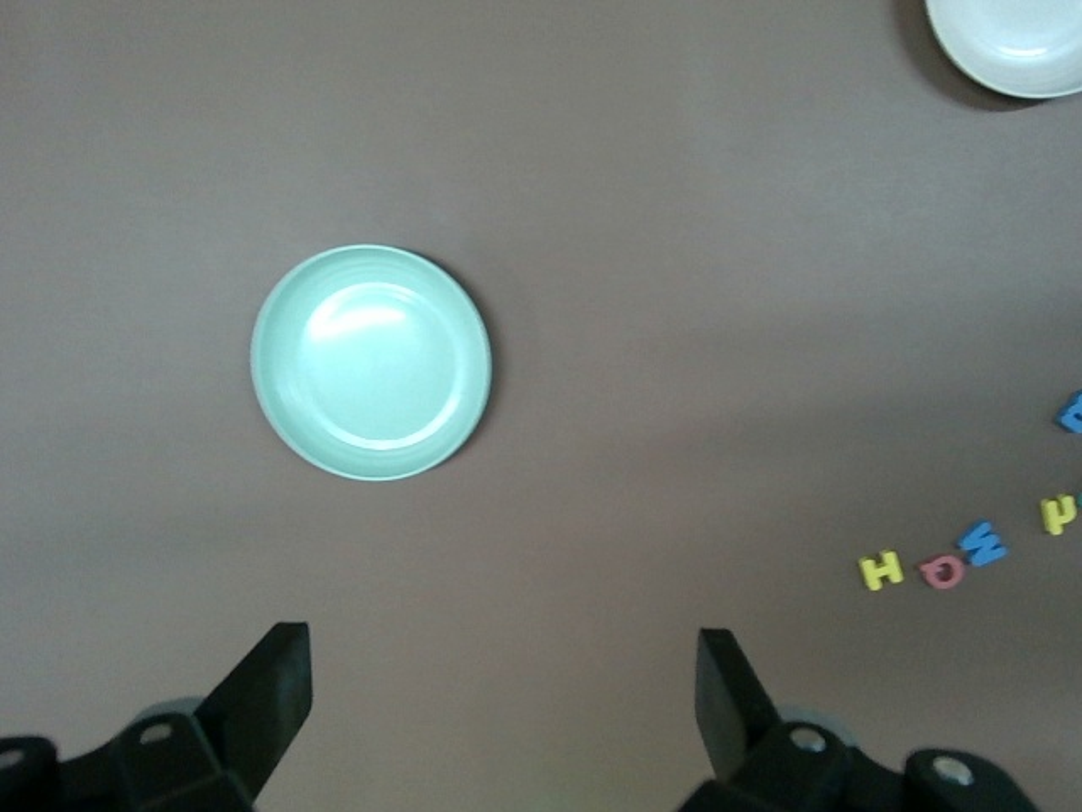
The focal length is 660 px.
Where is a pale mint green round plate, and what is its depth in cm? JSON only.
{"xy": [369, 342], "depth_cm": 56.8}
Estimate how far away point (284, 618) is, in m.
0.62
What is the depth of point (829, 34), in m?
0.53
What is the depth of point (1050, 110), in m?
0.54
